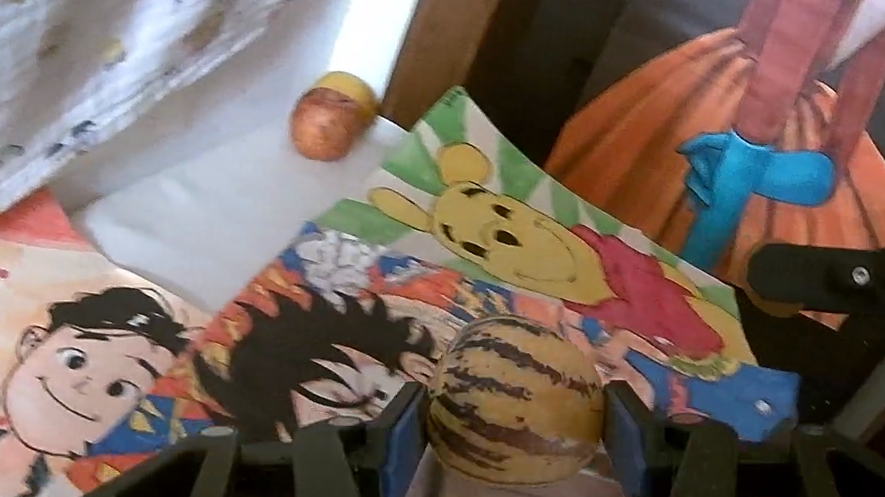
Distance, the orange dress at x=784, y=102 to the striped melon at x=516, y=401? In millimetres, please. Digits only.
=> 768
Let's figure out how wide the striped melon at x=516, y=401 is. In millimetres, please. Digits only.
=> 41
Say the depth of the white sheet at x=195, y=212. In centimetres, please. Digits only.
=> 36
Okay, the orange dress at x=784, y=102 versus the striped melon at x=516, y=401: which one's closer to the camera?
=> striped melon
